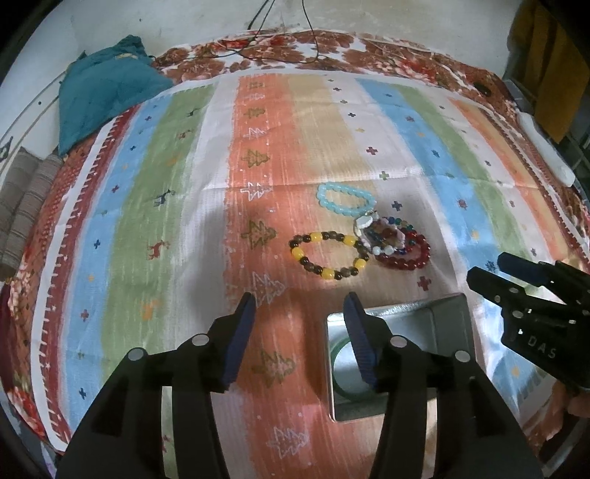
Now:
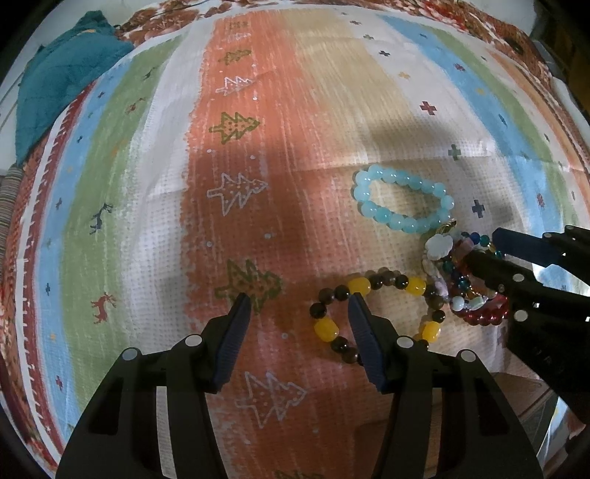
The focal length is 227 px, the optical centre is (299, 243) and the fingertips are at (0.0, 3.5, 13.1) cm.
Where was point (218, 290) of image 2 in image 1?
[243, 233]
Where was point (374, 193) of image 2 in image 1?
[328, 196]
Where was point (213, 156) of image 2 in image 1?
[243, 173]
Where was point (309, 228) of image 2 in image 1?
[292, 210]
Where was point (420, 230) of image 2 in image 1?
[353, 214]
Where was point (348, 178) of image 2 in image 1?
[315, 188]
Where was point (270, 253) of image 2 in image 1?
[271, 218]
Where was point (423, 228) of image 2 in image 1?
[355, 213]
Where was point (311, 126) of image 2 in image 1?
[296, 160]
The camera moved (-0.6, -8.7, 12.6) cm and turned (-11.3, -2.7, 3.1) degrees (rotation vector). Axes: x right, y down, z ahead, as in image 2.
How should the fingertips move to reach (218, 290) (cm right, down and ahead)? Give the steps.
Match in image 1: (243, 233)
Lens distortion: small
With the camera's turn undone = (243, 233) rotated by (11.3, 2.7, -3.1) degrees = (251, 190)
Shift in y = 190 - 290 = -100 px
Pixels from centre = 190 - 243 = -53 px
Depth = (focal length · move down - pixels from centre · move ahead) / shift = (227 · (-8.7) - (-53) · 12.6) / (-100) = (-1974.9 - (-667.8)) / (-100) = -1307.1 / (-100) = 13.1 cm
Right of the camera ≈ -4.9 cm
Down from the camera ≈ 2.8 cm
From the fingertips = (right, down, depth) - fingertips = (-4.9, 2.8, 13.1) - (0.0, 3.5, 13.1) = (-4.9, -0.7, 0.0) cm
Between the fingers? maybe
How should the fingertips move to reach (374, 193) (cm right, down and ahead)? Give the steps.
Match in image 1: (328, 196)
Lens distortion: small
With the camera's turn undone = (328, 196) rotated by (11.3, 2.7, -3.1) degrees = (337, 144)
Shift in y = 144 - 193 = -49 px
Pixels from centre = 144 - 243 = -99 px
Depth = (focal length · move down - pixels from centre · move ahead) / shift = (227 · (-8.7) - (-99) · 12.6) / (-49) = (-1974.9 - (-1247.4)) / (-49) = -727.5 / (-49) = 14.8 cm
Right of the camera ≈ 5.2 cm
Down from the camera ≈ -3.4 cm
From the fingertips = (right, down, depth) - fingertips = (5.2, -3.4, 14.8) - (0.0, 3.5, 13.1) = (5.2, -6.9, 1.7) cm
Between the fingers? no
